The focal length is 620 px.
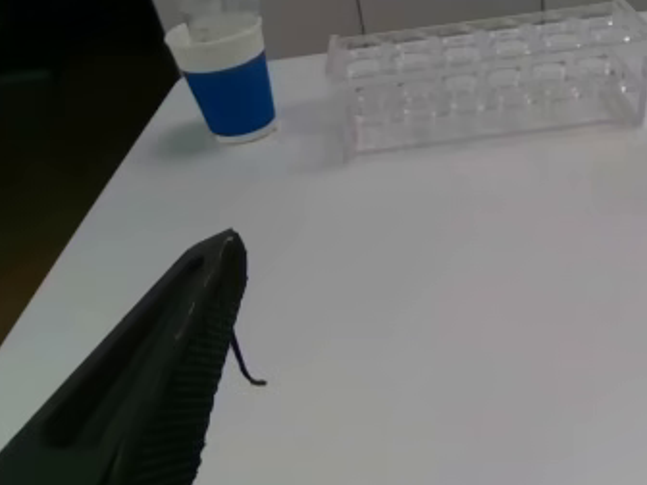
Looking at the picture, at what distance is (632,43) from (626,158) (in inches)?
3.33

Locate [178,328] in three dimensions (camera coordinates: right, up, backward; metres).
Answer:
(-0.021, -0.013, -0.096)

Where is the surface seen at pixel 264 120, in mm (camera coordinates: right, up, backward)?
(-48, 105, -557)

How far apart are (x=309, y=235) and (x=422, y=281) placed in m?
0.097

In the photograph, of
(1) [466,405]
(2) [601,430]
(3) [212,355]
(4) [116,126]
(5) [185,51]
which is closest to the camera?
(3) [212,355]

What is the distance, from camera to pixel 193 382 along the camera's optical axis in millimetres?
97

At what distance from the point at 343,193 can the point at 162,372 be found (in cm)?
38.1

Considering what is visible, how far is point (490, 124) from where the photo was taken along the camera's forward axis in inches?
18.88

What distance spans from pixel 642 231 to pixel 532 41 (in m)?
0.182

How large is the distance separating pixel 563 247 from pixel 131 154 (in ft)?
1.273

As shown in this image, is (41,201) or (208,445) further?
(41,201)

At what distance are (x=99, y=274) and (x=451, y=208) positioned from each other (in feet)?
0.798

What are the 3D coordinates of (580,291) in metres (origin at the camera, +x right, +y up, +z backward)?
(0.145, -0.027, -0.333)

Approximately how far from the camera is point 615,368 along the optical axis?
28.8cm

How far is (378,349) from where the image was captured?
334 millimetres

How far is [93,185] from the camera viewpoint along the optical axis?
2284 millimetres

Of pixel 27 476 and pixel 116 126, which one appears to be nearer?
pixel 27 476

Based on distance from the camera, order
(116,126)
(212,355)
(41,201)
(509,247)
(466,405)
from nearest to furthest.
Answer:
(212,355) → (466,405) → (509,247) → (41,201) → (116,126)

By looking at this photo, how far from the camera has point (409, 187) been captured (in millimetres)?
453

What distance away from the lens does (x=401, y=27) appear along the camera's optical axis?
4.587ft

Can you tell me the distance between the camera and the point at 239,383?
33.9cm

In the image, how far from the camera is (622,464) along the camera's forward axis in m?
0.248

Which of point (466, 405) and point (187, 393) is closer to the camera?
point (187, 393)
